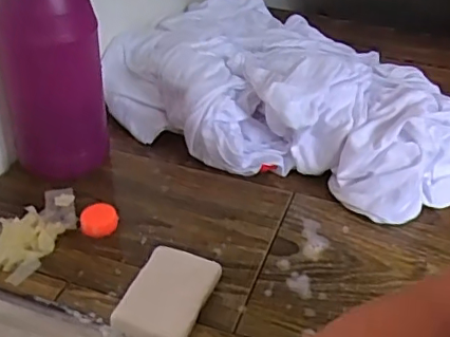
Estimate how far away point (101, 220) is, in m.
0.51
